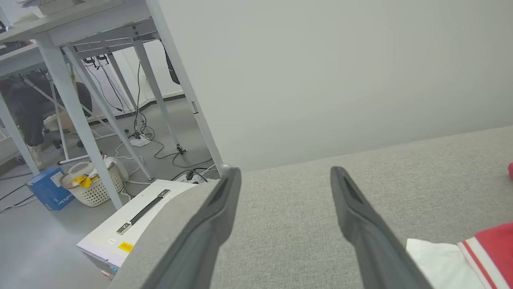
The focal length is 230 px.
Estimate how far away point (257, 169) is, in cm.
67.5
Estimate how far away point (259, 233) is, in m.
0.28
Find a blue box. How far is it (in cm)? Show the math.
Pixel: (44, 185)
Opposite edges: (40, 172), (64, 206)
Apparent span = √((64 − 40)² + (206 − 172)²) = 42 px
Real span ≈ 19.8 cm
Distance = focal length × real span ÷ apparent span = 230 × 19.8 ÷ 42 = 108.4 cm
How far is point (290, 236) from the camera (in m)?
0.26
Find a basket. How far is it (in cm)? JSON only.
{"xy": [93, 195], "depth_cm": 101.0}
